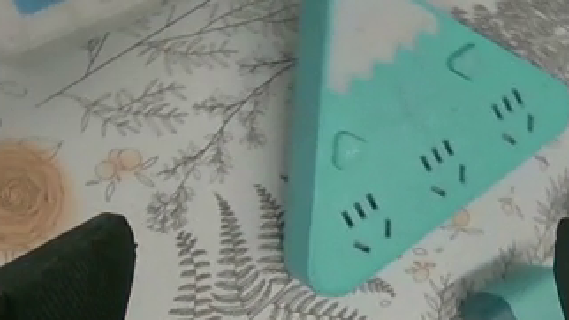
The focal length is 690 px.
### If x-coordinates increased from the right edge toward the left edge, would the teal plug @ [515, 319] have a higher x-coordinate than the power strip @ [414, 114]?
no

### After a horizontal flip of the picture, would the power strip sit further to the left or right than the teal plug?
right

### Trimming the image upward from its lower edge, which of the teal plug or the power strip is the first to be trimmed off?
the teal plug

